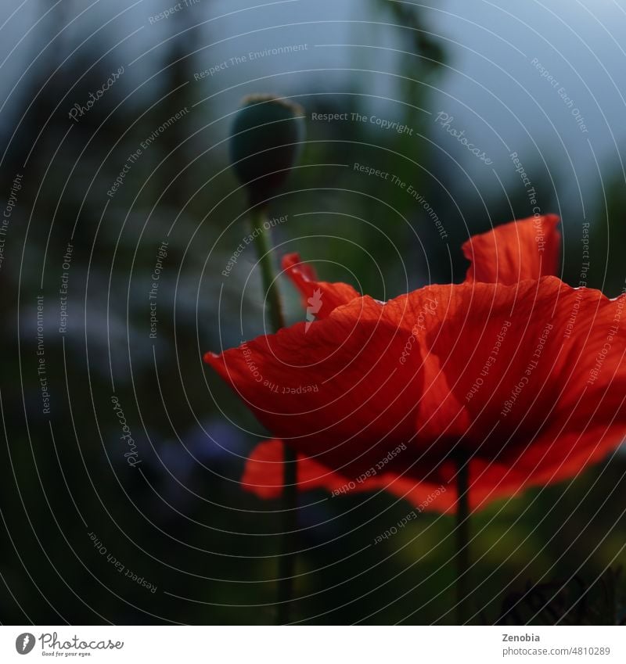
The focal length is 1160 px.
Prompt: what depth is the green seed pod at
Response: About 19.5 centimetres

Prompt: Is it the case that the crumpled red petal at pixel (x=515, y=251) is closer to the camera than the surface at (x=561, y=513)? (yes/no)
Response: Yes

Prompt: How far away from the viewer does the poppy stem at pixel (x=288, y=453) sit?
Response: About 20.1 centimetres

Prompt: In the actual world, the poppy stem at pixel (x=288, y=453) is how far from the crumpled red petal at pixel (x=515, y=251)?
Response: About 5.2 centimetres

